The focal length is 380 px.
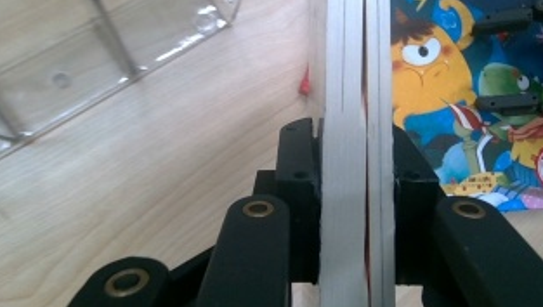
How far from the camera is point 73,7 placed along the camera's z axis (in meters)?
0.258

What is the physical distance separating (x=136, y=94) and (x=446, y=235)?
237mm

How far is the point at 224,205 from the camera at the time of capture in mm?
269

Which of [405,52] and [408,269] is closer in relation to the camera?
[408,269]

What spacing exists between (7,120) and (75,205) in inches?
2.62

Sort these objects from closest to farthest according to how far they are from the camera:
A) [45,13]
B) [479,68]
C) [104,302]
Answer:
[104,302] < [45,13] < [479,68]

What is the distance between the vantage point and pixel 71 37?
25.6 centimetres

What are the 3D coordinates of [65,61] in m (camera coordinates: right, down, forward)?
(-0.134, -0.060, 0.255)

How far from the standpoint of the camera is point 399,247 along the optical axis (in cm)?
8.2

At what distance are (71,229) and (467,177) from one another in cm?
27.9

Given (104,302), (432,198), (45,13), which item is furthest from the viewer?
(45,13)

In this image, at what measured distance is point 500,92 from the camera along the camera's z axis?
0.289 meters

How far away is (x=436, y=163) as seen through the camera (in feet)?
0.893

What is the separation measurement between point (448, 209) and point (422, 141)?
0.214 metres

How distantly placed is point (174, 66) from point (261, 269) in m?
0.233

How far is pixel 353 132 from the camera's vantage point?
0.083m

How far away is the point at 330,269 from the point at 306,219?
12 mm

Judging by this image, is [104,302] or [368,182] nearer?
[104,302]

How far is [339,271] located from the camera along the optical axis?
7.8 centimetres

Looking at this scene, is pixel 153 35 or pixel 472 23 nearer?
pixel 153 35

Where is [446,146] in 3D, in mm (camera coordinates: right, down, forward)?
(133, -5, 275)

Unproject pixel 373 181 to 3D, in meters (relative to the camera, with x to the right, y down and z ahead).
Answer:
(0.023, 0.006, 0.081)

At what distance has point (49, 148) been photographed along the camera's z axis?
0.820 ft
